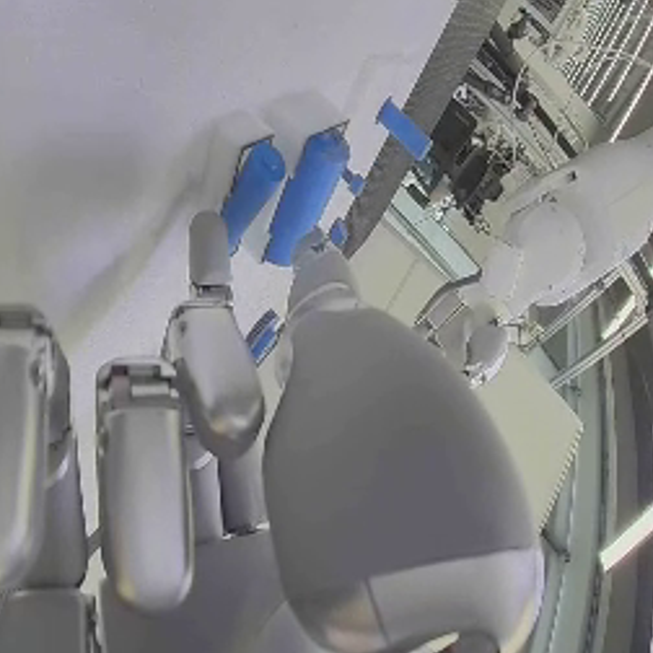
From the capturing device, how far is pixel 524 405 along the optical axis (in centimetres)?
115.1

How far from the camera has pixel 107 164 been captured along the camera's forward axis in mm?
78

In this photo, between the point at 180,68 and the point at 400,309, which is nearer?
the point at 180,68

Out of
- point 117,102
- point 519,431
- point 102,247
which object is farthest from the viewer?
point 519,431

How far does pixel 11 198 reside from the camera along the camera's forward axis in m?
0.056

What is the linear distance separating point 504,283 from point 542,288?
0.140 ft

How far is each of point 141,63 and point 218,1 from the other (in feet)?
0.087

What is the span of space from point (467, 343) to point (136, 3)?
15.02 inches

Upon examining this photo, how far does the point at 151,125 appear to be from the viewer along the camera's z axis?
3.31 inches

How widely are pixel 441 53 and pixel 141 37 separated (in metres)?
0.350

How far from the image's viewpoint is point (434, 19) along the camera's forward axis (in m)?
0.229

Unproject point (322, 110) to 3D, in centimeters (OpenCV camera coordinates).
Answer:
(0.0, -8.0, 15.0)

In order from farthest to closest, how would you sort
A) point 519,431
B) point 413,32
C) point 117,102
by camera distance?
point 519,431, point 413,32, point 117,102

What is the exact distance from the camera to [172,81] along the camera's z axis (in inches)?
3.17

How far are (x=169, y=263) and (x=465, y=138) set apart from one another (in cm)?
178.9

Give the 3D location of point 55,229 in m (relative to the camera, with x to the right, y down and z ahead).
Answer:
(-0.071, -0.021, 0.073)

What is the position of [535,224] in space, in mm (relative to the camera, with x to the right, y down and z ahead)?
(226, -86, 337)

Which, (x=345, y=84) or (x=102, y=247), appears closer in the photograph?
(x=102, y=247)

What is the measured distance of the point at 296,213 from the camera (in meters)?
0.160

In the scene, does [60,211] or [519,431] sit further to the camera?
[519,431]

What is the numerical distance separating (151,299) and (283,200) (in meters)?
0.069

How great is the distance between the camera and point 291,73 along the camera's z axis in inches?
5.01

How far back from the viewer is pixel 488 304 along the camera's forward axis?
0.375 metres
